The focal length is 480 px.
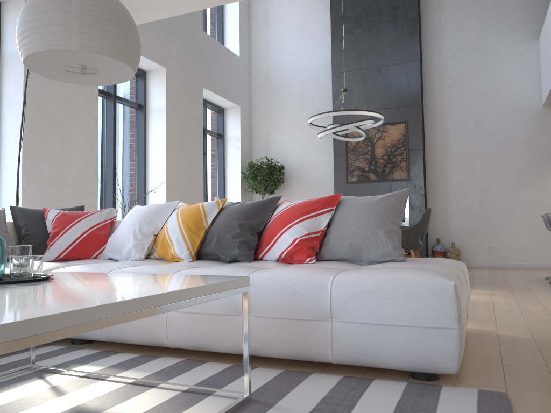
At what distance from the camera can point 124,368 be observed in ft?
6.93

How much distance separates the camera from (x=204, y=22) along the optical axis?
8.55 metres

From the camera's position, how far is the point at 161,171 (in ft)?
22.3

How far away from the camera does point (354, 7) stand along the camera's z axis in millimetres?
8295

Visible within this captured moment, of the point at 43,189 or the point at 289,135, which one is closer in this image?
the point at 43,189

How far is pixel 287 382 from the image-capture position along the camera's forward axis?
1.88m

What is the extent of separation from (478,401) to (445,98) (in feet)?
23.3

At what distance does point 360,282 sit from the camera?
77.1 inches

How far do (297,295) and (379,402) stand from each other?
1.84 ft

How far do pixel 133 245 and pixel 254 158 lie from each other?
6.31 metres

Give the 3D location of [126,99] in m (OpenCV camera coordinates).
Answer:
(-2.07, -1.50, 6.65)

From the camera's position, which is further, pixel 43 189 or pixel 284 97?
pixel 284 97

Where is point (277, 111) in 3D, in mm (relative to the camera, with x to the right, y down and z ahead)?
(36, -1829, 9139)

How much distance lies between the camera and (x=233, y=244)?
2.83 meters

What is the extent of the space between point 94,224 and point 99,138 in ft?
10.2

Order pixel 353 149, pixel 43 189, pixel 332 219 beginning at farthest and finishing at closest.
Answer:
pixel 353 149 > pixel 43 189 > pixel 332 219

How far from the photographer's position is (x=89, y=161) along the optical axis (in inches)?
214

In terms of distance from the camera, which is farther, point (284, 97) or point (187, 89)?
point (284, 97)

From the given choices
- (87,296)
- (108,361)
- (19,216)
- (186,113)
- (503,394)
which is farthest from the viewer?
(186,113)

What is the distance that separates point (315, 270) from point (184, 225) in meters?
1.16

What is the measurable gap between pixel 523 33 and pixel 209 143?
18.1ft

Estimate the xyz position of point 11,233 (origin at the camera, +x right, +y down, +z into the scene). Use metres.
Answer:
(-1.92, 0.19, 3.47)

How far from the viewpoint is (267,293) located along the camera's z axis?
210 cm
